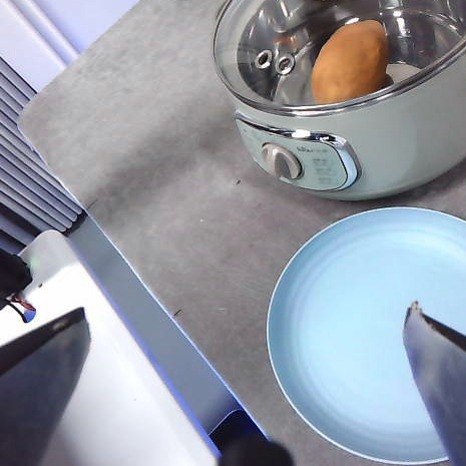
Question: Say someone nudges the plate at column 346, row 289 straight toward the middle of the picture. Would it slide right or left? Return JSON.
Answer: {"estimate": "left"}

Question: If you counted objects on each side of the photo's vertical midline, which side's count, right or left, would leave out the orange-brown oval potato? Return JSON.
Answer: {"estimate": "left"}

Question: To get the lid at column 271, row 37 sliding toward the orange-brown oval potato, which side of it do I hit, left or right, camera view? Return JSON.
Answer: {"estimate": "left"}

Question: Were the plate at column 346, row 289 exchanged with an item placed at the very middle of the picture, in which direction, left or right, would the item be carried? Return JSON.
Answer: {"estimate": "right"}

